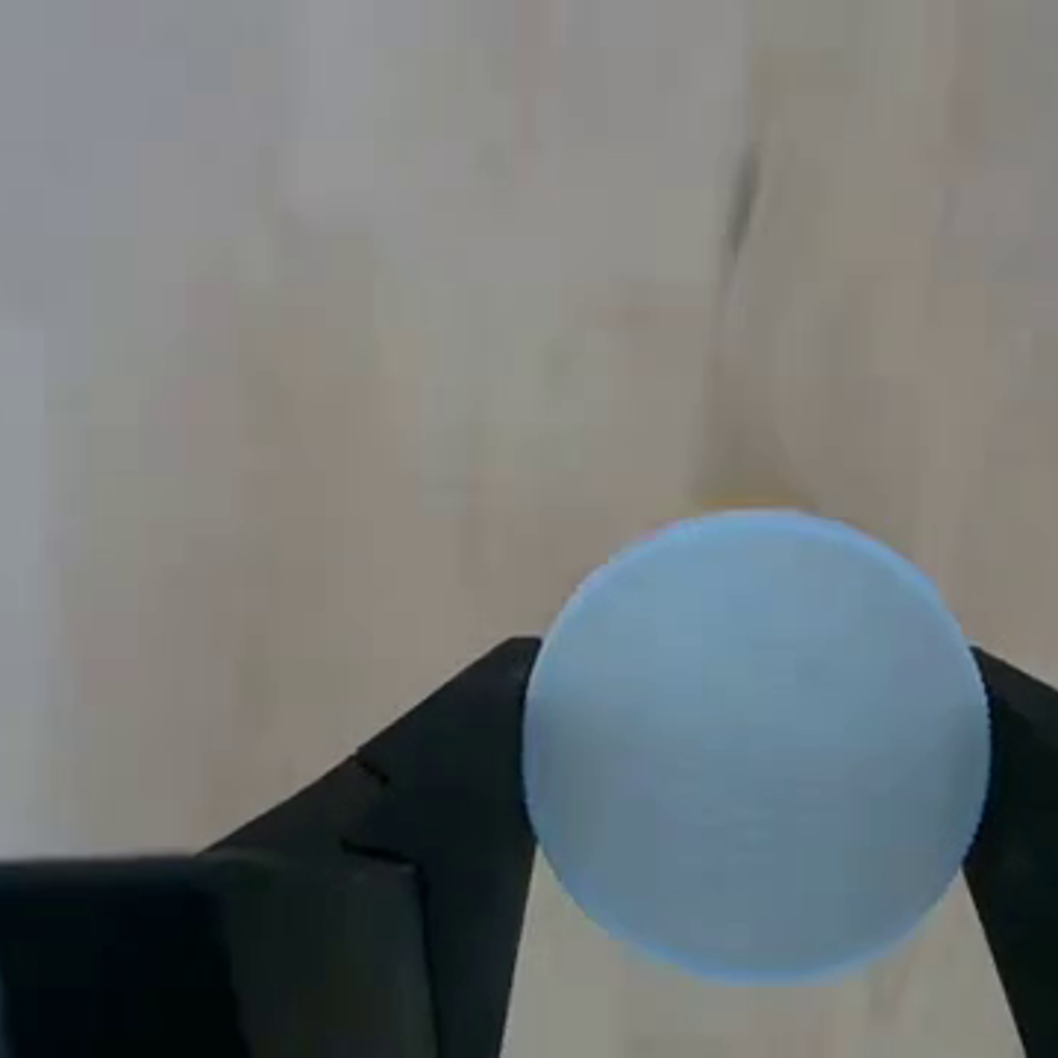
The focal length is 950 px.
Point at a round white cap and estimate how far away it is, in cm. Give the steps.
Location: (756, 742)
Endpoints: (756, 512), (756, 980)
Span in the image = 980 - 512 = 468 px
Actual span: about 4.4 cm
Distance = focal length * actual span / span in the image = 950 * 4.4 / 468 = 8.9 cm
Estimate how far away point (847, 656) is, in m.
0.087
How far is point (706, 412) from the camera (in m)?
0.209
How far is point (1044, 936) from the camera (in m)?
0.083
